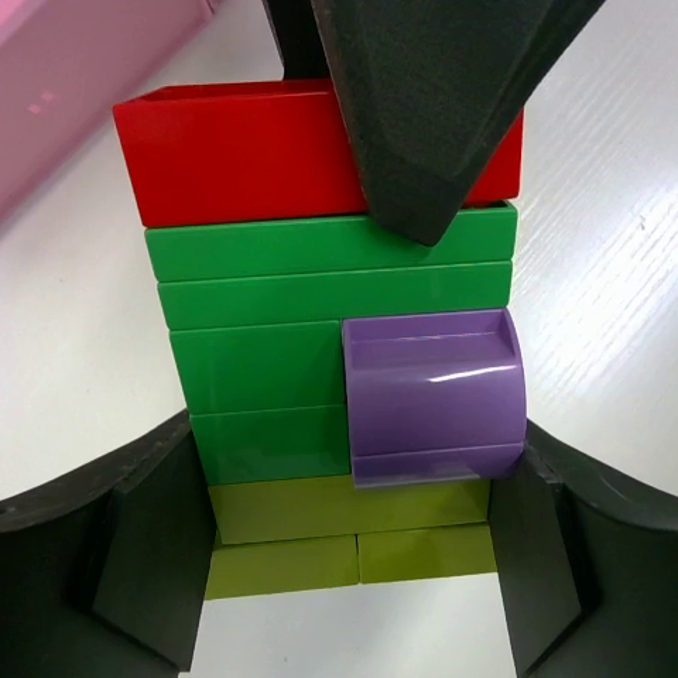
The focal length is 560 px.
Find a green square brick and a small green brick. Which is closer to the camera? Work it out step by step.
Green square brick: pixel (319, 243), depth ≈ 9.5 cm
Small green brick: pixel (304, 441), depth ≈ 11.6 cm
Comparison: 9.5 < 11.6
Closer to the camera: green square brick
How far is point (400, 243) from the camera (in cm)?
9.6
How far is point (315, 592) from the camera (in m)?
0.26
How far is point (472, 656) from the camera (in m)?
0.27
